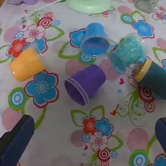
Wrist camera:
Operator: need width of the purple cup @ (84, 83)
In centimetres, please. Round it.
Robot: 6 cm
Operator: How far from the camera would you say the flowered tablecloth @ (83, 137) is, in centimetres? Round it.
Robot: 29 cm
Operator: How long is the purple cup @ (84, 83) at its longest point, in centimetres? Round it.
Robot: 9 cm
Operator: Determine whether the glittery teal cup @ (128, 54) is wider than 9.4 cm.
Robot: no
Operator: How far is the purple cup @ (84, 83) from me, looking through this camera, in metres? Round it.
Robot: 0.27 m
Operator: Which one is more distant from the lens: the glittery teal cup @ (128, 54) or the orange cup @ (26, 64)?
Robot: the glittery teal cup
